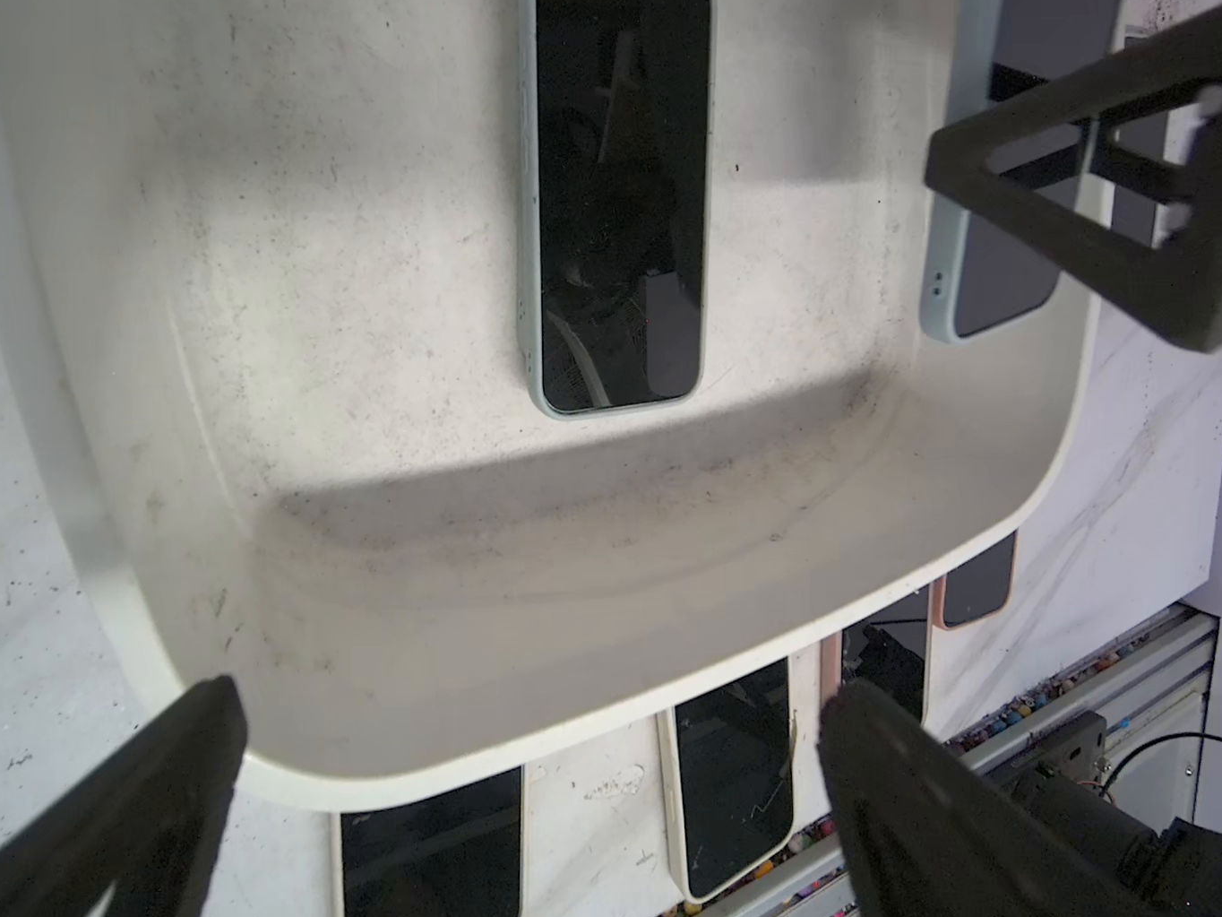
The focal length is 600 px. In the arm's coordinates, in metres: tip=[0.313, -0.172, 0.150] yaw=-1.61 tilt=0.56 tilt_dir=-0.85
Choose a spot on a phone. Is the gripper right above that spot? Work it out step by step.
Phone: at (431, 859)
Going straight down, the gripper lands at: (385, 493)
Error right in the picture ~ 0.015 m
Error up in the picture ~ -0.141 m
Picture right, in the arm's axes = (cos(yaw), sin(yaw)) = (cos(-1.61), sin(-1.61)) = (-0.039, -0.999)
Picture up, in the arm's axes = (-sin(yaw), cos(yaw)) = (0.999, -0.039)
Move = error right * picture right + error up * picture up = 0.015 * (-0.039, -0.999) + (-0.141) * (0.999, -0.039) = (-0.141, -0.009) m
Goal = tip + move = (0.313, -0.172) + (-0.141, -0.009) = (0.172, -0.181) m
Distance to move = sqrt((-0.141)**2 + (-0.009)**2) = 0.141 m
Lined up (within 0.02 m)? 0.141 >= 0.02, so no
